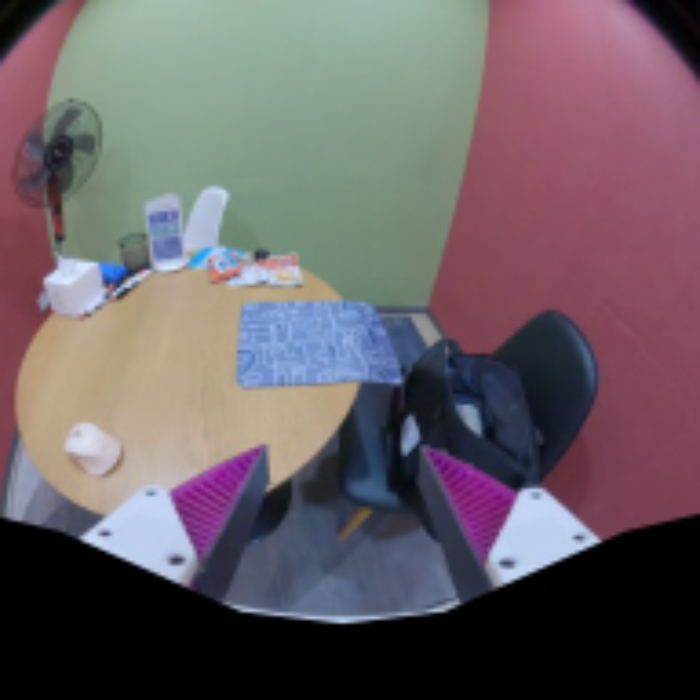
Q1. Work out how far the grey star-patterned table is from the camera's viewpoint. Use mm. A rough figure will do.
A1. Not in frame

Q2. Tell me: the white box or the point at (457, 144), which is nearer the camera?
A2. The white box

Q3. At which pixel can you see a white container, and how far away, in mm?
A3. (165, 227), 680 millimetres

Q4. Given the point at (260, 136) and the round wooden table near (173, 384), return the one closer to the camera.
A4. The round wooden table near (173, 384)

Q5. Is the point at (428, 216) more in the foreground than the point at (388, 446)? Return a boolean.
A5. False

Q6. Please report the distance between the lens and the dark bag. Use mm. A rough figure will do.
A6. 744 millimetres

